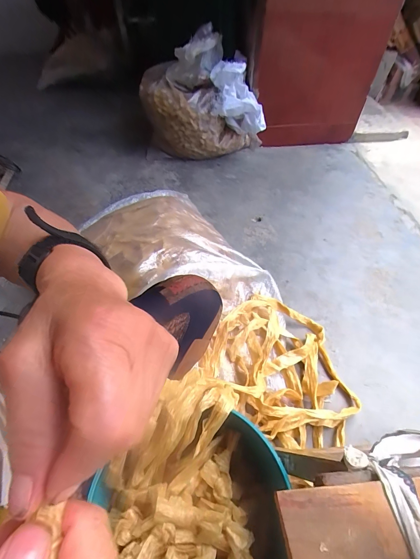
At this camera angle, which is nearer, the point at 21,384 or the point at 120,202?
the point at 21,384

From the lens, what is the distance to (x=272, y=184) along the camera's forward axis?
1.26 metres

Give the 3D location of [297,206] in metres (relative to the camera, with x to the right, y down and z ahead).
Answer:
(0.341, -0.287, 1.140)

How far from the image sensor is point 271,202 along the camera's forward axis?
1.16m

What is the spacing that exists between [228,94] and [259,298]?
868 mm

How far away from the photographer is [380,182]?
125.8cm

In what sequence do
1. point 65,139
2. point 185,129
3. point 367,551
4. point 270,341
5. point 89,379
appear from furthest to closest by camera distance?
1. point 65,139
2. point 185,129
3. point 270,341
4. point 367,551
5. point 89,379

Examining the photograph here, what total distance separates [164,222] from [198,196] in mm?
375

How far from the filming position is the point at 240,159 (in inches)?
53.21

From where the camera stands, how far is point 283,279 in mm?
914

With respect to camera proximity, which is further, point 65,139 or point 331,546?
point 65,139

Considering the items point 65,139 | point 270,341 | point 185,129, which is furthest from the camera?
point 65,139

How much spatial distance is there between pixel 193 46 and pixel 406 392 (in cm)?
139.9

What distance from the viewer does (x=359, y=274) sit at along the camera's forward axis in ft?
3.05

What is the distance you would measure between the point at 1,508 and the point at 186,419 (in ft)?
0.73

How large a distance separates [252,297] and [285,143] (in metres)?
1.10

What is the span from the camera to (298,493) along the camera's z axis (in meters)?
0.22

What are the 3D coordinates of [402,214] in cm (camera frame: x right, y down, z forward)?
(74.5, -25.1, 112.8)

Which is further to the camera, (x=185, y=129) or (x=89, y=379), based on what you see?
(x=185, y=129)

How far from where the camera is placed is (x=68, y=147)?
1.45m

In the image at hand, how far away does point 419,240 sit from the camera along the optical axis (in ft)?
3.38

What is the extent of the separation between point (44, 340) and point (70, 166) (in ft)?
4.81

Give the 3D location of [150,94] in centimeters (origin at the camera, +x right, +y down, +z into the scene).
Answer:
(-24.5, -76.3, 119.8)
